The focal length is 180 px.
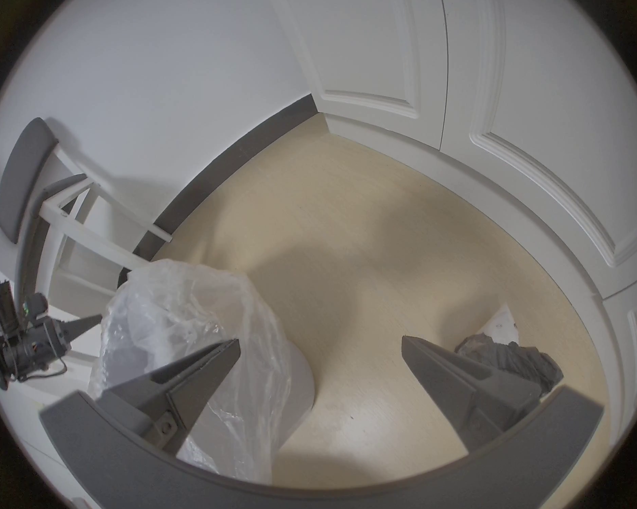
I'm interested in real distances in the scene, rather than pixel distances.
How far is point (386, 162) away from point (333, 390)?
0.493 metres

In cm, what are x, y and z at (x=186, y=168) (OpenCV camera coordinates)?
(-48.5, -31.4, 51.3)

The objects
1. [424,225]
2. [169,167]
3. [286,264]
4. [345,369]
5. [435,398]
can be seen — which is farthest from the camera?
[169,167]

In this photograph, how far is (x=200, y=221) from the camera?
0.562 meters

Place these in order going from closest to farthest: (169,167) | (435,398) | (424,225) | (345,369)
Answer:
(435,398) < (345,369) < (424,225) < (169,167)

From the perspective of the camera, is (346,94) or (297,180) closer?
(346,94)

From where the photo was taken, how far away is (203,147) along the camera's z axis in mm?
504

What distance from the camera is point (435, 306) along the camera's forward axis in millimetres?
240

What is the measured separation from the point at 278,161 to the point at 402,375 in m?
0.651

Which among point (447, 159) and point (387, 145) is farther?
point (387, 145)

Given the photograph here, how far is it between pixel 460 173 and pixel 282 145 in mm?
589

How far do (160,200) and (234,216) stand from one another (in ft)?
1.188

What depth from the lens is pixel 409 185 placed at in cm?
34.6

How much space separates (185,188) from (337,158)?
57.2 centimetres

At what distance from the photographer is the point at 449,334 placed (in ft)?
0.707

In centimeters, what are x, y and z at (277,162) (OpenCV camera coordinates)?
(-13.9, -31.3, 54.9)

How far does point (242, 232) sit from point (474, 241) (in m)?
0.529

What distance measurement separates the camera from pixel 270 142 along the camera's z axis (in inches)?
24.89

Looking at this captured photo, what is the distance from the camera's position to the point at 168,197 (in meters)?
0.529

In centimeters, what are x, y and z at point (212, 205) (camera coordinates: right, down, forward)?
(-39.3, -18.3, 58.1)

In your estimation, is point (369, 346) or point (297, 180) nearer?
point (369, 346)

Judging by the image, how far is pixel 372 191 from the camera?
371 mm

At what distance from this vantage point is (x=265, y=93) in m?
0.487
